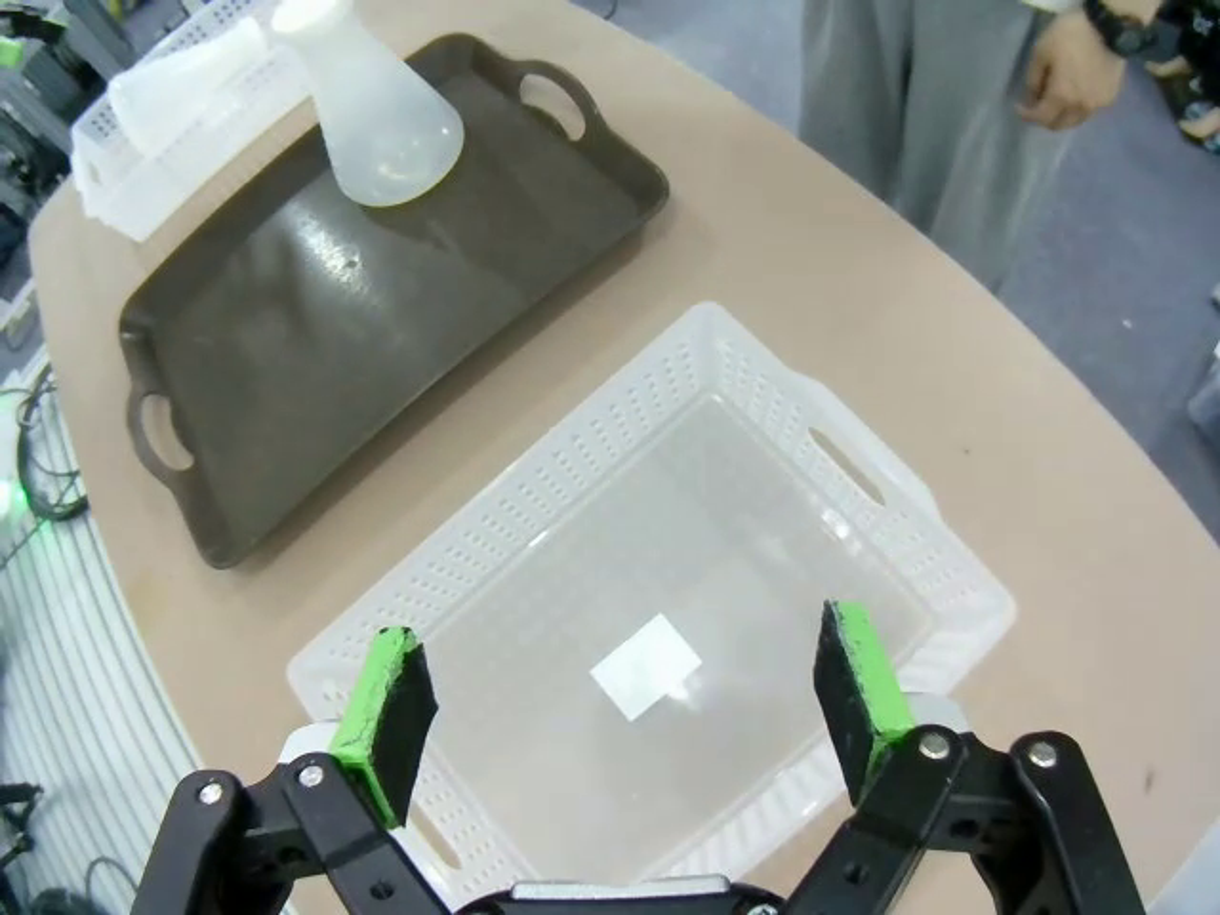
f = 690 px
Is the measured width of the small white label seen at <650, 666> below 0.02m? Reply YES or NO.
NO

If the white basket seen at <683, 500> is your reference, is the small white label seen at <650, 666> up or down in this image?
down

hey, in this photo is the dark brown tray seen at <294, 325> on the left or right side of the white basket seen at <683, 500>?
left

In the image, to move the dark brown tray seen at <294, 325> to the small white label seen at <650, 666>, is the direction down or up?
down

